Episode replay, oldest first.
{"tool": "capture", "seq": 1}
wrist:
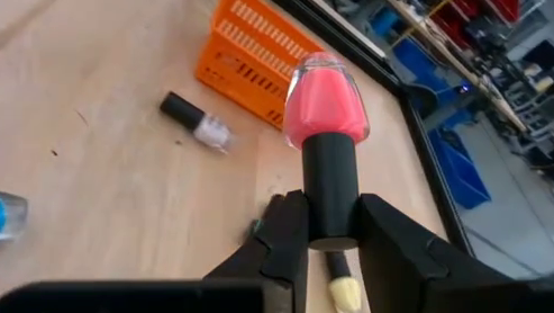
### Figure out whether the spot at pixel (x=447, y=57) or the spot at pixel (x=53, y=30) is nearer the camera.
The spot at pixel (x=53, y=30), I think.

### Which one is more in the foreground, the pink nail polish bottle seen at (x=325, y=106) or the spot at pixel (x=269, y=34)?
The pink nail polish bottle seen at (x=325, y=106) is nearer the lens.

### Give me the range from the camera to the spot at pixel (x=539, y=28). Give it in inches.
Roughly 177.5 inches.

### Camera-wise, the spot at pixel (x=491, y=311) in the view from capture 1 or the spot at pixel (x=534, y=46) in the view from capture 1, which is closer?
The spot at pixel (x=491, y=311) in the view from capture 1 is the nearer one.

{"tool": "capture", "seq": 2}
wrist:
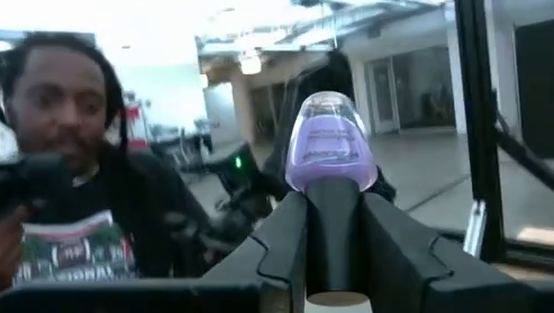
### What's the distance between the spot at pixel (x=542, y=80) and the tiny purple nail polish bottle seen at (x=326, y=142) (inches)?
I'd say 134.1 inches.

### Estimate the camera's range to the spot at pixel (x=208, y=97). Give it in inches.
Estimated at 186.3 inches.

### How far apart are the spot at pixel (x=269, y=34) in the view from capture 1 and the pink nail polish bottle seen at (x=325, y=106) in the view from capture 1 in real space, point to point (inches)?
Around 12.1 inches, point to point.

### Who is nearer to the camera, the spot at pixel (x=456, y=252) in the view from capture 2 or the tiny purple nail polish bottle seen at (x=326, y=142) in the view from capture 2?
Should be the spot at pixel (x=456, y=252) in the view from capture 2.

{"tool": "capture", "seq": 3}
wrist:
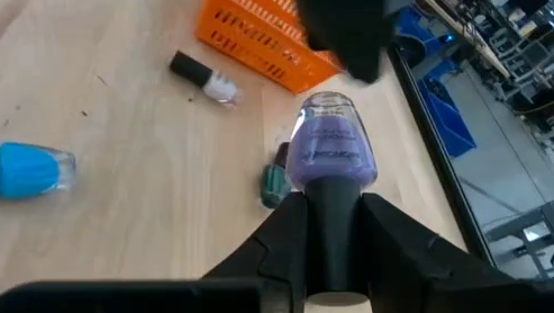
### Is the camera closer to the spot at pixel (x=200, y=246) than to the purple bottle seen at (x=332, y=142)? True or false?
False

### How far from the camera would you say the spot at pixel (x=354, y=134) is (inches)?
The depth is 4.1 inches.

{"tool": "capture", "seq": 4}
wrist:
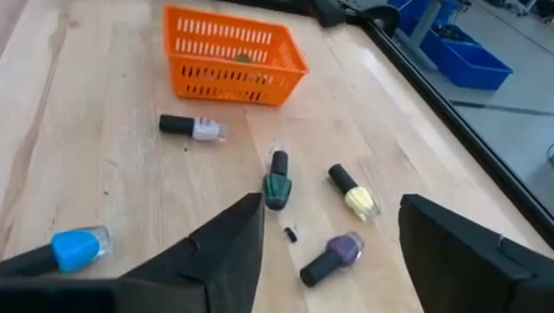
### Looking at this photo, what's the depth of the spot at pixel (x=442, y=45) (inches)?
Looks like 113.0 inches.

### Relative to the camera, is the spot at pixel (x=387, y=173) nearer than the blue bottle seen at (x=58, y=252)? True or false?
False

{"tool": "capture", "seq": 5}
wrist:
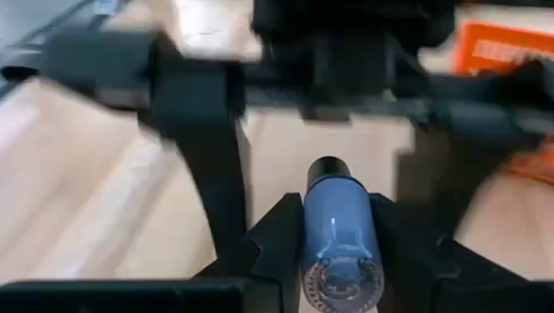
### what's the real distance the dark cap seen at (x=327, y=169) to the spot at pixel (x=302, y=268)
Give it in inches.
My estimate is 1.4 inches.

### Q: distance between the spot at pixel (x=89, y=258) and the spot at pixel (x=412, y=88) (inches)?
It comes to 7.6 inches.

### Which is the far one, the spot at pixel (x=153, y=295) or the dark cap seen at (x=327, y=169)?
The dark cap seen at (x=327, y=169), it's more distant.

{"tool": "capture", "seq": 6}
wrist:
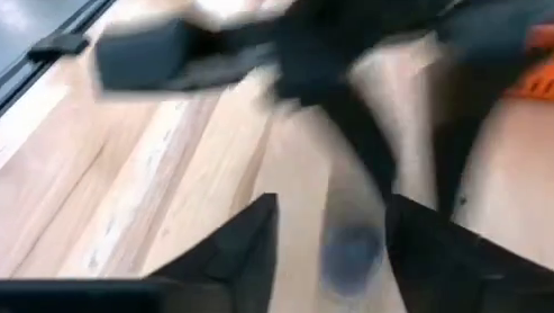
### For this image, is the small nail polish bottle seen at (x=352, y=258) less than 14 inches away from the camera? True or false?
True

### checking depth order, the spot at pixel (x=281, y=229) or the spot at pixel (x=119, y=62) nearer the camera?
Pretty sure it's the spot at pixel (x=119, y=62).

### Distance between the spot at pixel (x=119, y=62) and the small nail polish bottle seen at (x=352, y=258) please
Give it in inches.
Estimated: 5.2 inches.

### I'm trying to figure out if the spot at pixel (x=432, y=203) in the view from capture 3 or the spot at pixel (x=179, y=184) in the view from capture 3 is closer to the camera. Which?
The spot at pixel (x=179, y=184) in the view from capture 3 is nearer.

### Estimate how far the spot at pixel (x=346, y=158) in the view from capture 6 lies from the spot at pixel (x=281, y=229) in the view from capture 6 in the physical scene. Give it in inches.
2.3 inches

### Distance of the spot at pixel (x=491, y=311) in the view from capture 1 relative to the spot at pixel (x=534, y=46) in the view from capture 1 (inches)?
Roughly 226.2 inches in a straight line.

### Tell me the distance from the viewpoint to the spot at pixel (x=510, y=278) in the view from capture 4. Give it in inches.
2.3 inches, roughly.

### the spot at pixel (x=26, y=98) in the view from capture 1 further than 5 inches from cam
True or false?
True

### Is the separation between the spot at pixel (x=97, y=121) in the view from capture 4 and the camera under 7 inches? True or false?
False

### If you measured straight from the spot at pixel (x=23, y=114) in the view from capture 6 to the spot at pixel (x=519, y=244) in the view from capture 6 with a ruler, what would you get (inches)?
~14.2 inches

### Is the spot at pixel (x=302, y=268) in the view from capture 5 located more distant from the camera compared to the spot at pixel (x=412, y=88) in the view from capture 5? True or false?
False

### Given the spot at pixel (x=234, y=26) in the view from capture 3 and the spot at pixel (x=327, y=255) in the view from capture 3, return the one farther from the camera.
The spot at pixel (x=234, y=26) in the view from capture 3, it's more distant.

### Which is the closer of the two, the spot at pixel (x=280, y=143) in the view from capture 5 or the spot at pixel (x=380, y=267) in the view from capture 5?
The closer one is the spot at pixel (x=380, y=267) in the view from capture 5.

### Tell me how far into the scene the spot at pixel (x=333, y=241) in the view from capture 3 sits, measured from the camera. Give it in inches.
Roughly 3.5 inches from the viewpoint.

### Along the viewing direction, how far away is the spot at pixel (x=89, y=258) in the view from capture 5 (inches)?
Depth: 8.3 inches.

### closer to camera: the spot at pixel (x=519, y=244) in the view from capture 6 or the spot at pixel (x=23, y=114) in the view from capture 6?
The closer one is the spot at pixel (x=519, y=244) in the view from capture 6.

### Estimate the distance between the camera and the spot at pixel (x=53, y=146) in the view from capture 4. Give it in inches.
Close to 11.8 inches.

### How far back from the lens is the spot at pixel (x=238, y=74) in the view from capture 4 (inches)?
The camera is 15.0 inches from the spot at pixel (x=238, y=74) in the view from capture 4.

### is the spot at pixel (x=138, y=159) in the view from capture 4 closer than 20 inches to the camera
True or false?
True

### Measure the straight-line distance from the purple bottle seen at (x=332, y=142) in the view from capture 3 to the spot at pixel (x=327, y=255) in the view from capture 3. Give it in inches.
1.2 inches or so.

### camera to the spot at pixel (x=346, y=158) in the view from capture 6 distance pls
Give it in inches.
The spot at pixel (x=346, y=158) in the view from capture 6 sits about 8.6 inches away.

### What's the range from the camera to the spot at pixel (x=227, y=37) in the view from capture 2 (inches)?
It's 189.7 inches away.

